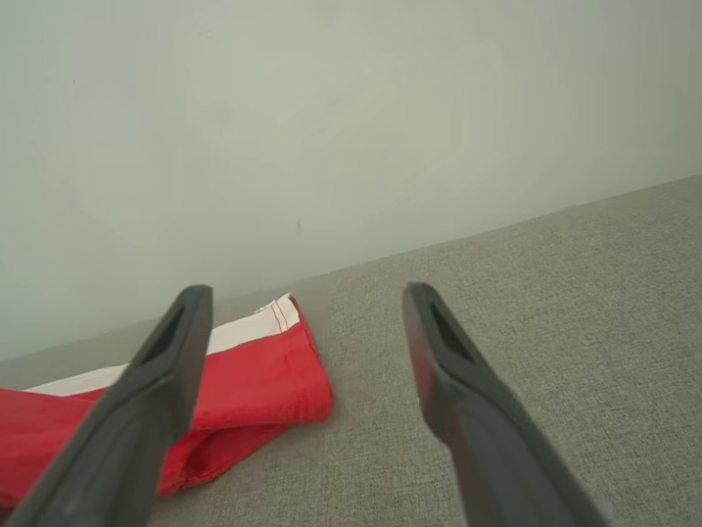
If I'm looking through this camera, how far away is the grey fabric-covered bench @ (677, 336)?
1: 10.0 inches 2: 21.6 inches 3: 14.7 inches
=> 1
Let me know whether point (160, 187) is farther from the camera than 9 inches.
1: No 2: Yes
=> 2
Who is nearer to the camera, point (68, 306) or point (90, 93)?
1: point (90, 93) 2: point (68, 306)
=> 1
